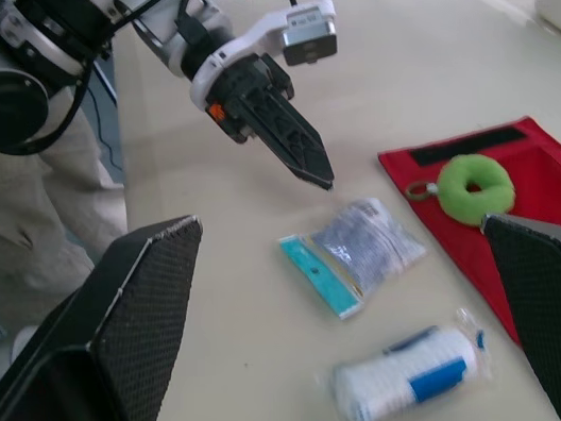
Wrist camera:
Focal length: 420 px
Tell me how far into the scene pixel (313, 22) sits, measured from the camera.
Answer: 30.6 cm
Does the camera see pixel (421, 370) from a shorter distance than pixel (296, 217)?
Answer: Yes
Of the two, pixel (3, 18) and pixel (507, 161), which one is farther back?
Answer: Pixel (507, 161)
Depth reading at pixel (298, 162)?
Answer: 30.0 cm
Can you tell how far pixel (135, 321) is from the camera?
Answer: 6.7 cm
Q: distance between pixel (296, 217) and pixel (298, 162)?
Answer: 6.0 cm
